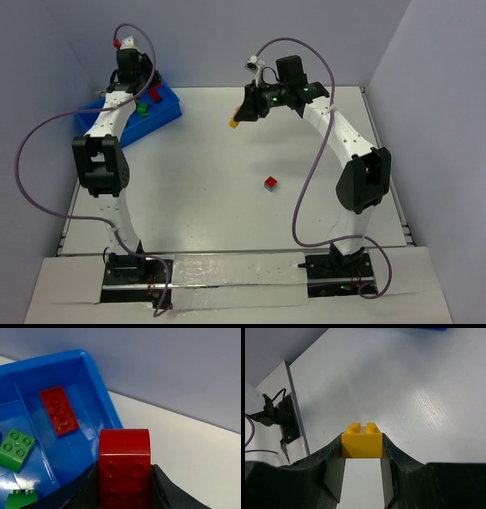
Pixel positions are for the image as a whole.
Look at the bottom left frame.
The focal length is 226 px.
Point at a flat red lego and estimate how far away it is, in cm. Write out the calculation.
Pixel: (58, 409)
Opposite edges: (49, 388), (69, 432)
Span in the image = √((69 − 49)² + (432 − 388)²) = 48 px
Actual span ≈ 6.6 cm
Depth = focal length × actual span ÷ span in the image = 226 × 6.6 ÷ 48 = 31.1 cm
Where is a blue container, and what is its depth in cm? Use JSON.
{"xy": [91, 370], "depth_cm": 27.0}
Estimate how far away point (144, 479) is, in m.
0.13
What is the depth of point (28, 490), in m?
0.27
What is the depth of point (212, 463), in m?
0.41
